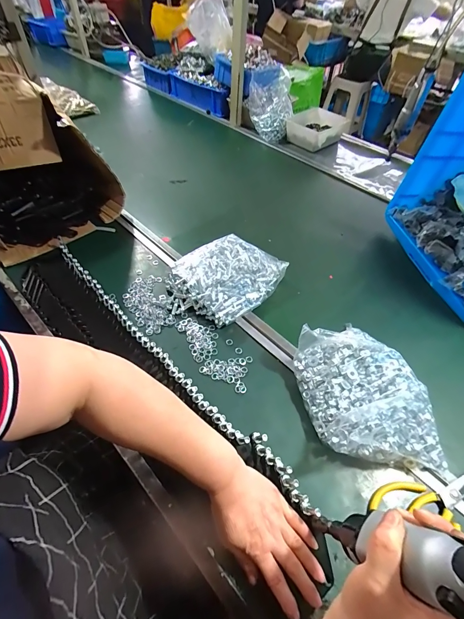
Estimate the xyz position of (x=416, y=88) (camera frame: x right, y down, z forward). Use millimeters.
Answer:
(433, -520, 734)

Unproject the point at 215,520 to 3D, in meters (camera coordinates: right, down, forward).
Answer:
(-0.019, 0.247, 0.365)

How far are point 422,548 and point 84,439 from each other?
55.6 centimetres

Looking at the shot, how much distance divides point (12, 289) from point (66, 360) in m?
0.46

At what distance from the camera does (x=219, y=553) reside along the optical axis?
37.6cm

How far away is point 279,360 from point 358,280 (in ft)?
0.93

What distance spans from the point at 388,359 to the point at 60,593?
465 millimetres

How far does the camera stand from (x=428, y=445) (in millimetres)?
432

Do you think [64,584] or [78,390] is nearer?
[64,584]

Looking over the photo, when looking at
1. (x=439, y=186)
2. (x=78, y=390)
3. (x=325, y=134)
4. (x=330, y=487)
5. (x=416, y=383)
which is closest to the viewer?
(x=78, y=390)

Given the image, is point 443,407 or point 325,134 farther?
point 325,134

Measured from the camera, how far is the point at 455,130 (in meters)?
0.67

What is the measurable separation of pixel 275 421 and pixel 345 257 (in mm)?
433

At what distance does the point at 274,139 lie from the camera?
115.7 centimetres

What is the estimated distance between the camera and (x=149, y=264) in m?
0.70

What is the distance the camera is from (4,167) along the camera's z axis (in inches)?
23.89

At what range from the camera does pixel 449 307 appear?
65.3 centimetres

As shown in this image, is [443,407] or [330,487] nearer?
[330,487]

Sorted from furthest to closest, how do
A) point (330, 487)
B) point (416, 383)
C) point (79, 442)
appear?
1. point (79, 442)
2. point (416, 383)
3. point (330, 487)

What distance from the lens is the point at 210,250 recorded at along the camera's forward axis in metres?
0.69

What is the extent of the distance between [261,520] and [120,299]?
46.0 centimetres

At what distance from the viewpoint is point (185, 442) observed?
343mm

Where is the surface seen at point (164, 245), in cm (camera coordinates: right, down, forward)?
(-15.3, -14.7, 71.4)
